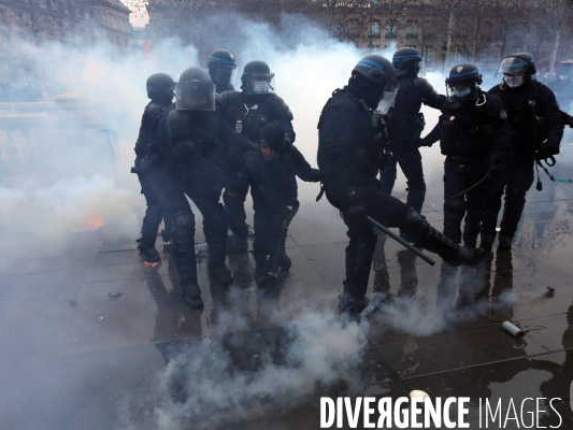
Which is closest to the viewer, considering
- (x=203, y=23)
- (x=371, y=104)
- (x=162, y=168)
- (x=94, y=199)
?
(x=371, y=104)

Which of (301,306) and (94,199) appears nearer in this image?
(301,306)

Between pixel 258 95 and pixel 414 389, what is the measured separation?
327 centimetres

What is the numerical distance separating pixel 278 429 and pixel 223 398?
42cm

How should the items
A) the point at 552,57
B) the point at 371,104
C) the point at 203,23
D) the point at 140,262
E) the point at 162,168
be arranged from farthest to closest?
1. the point at 552,57
2. the point at 203,23
3. the point at 140,262
4. the point at 162,168
5. the point at 371,104

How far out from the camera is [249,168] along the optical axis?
13.2 ft

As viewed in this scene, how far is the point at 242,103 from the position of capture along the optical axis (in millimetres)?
4980

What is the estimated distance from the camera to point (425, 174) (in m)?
8.65

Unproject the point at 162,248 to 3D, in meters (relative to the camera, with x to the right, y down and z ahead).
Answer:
(-1.43, 0.39, 5.40)

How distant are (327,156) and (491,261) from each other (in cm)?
243

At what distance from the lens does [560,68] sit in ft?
62.9

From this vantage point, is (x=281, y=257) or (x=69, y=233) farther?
(x=69, y=233)

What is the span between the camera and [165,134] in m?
4.09

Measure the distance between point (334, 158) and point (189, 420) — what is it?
1894mm

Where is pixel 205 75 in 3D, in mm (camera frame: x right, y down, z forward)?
(-695, -1198, 4034)

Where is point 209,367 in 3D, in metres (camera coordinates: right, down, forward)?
(-0.51, 1.01, 3.11)

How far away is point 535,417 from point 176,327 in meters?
2.48

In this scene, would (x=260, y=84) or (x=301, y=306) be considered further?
(x=260, y=84)

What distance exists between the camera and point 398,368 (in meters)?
3.07

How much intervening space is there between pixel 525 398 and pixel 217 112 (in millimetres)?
3231

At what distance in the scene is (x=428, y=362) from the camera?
311cm

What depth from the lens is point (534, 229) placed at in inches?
222

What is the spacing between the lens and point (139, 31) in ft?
212
